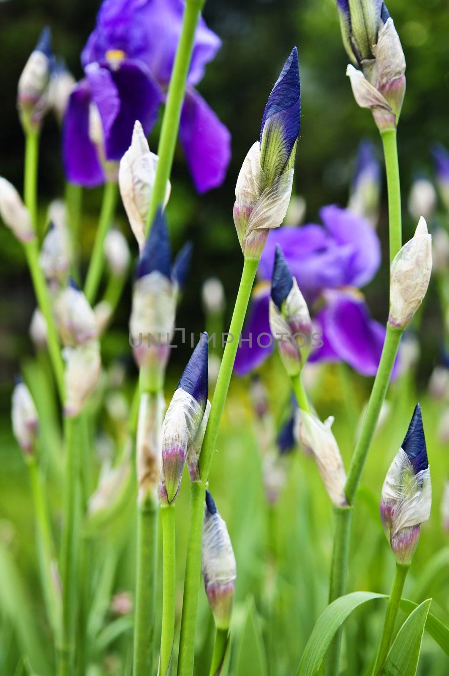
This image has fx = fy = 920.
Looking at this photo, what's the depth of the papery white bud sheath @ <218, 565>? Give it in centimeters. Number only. 36.0
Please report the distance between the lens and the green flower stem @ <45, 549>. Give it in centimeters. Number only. 53.5
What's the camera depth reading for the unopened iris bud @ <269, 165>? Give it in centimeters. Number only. 34.8
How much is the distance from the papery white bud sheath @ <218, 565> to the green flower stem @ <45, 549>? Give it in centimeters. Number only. 20.5
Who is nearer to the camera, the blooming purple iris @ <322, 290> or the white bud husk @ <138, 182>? white bud husk
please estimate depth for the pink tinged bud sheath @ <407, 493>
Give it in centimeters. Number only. 36.3
